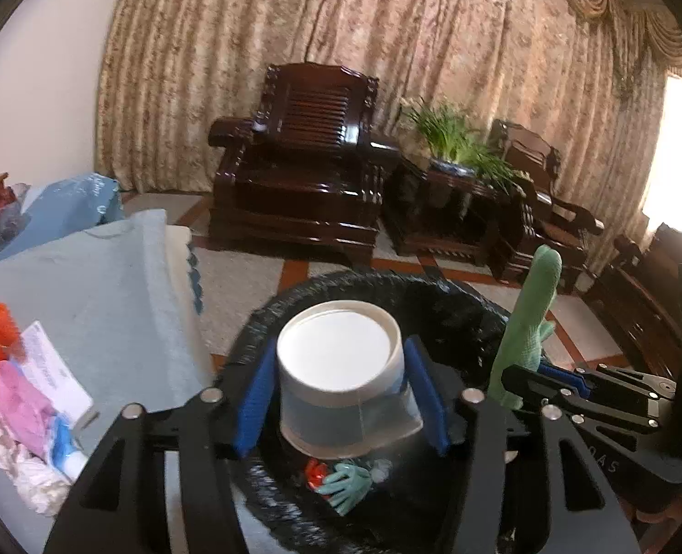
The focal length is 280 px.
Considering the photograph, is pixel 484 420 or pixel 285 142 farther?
pixel 285 142

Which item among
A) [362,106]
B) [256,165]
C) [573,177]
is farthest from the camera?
[573,177]

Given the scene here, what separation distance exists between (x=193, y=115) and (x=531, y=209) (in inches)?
92.65

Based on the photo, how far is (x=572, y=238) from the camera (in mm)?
1457

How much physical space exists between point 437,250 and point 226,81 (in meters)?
1.880

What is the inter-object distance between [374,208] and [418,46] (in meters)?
1.307

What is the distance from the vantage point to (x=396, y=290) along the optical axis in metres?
0.350

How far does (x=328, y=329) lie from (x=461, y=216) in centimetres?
218.2

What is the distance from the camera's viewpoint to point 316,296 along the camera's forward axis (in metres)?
0.303

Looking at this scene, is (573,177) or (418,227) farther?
(573,177)

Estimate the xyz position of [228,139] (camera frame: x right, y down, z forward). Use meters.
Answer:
(-0.484, -0.593, 1.044)

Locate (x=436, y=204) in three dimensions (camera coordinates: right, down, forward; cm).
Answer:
(73.8, -56.1, 205.7)

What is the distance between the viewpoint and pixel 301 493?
14.0 cm

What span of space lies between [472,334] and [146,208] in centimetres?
204.3

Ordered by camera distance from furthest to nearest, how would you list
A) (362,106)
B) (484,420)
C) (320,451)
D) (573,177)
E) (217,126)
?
1. (573,177)
2. (362,106)
3. (217,126)
4. (320,451)
5. (484,420)

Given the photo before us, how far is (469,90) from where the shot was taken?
5.046 feet

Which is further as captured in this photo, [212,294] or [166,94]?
[166,94]

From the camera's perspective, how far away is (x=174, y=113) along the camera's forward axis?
156.5 centimetres

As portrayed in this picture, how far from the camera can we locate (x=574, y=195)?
1.965 m

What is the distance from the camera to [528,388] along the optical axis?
0.419 ft

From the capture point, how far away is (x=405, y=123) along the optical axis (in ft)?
5.401

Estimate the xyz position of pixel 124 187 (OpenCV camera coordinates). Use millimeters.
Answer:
(-1820, -746, 1761)

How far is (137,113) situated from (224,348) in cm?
199.9
